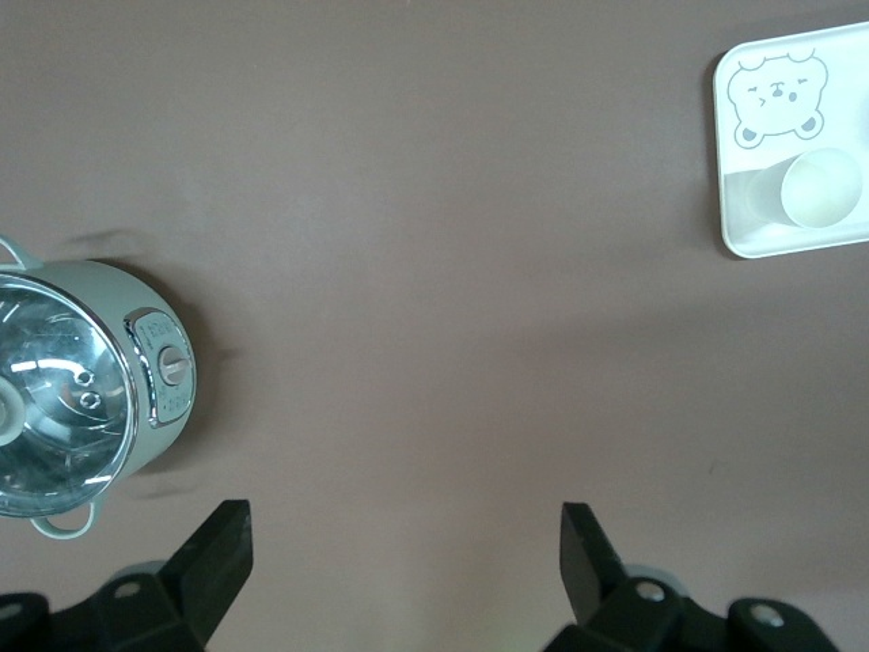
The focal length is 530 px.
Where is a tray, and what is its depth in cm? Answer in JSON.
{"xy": [759, 242], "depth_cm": 57.7}
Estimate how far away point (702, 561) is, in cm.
65.0
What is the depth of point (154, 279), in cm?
60.3
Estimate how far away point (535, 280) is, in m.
0.593
